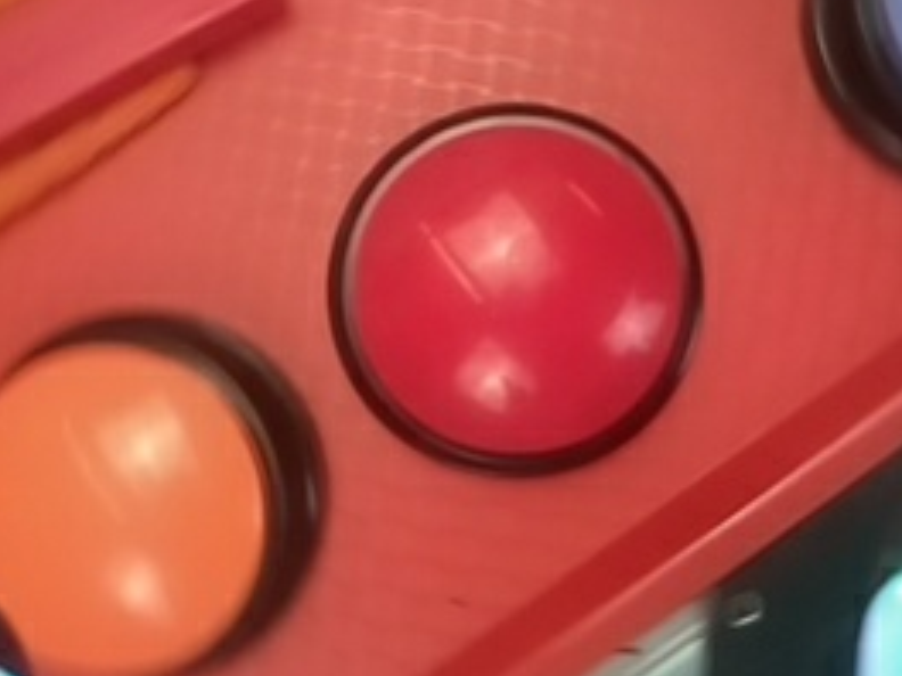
Is the width of the red button above 10 centimetres? True or false?
Answer:
false
Estimate the camera's range to the block. A rough figure will do. Say it as you would aloud.
Answer:
twenty-seven centimetres
